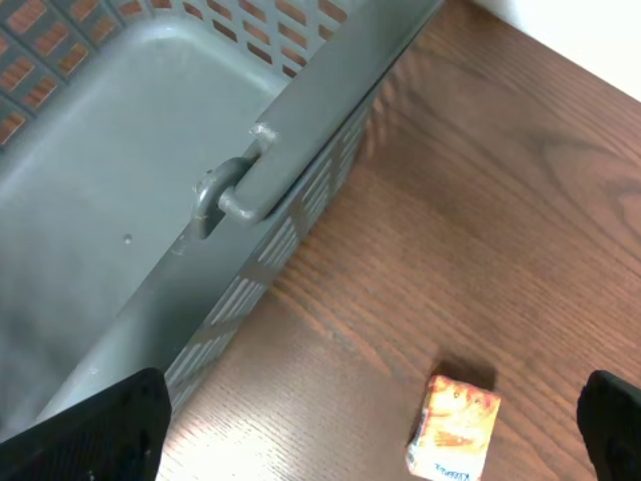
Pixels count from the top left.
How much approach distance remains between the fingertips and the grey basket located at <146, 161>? 30 centimetres
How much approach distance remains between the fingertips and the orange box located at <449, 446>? 15 centimetres
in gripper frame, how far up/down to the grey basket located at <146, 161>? down: 3 centimetres
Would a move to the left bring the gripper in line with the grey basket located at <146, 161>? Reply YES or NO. YES
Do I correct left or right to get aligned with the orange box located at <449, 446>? right
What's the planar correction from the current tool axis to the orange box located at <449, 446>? right: 6 centimetres, then down: 21 centimetres
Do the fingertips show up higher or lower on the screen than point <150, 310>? lower
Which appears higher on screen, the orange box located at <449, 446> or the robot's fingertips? the robot's fingertips
